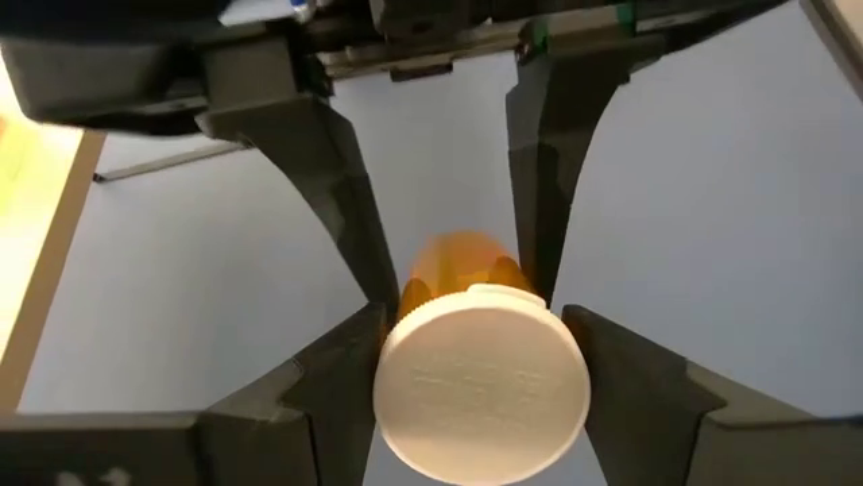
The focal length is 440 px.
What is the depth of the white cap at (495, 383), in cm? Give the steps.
Physical size ~ 4.3 cm
Opposite edges: (379, 424), (580, 354)
Size in pixels = sqrt((580 - 379)**2 + (424 - 354)**2) = 213 px
Depth = focal length * physical size / size in pixels = 440 * 4.3 / 213 = 8.9 cm
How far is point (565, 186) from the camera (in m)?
0.12
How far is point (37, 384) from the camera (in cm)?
36.3
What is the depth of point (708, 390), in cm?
6.3
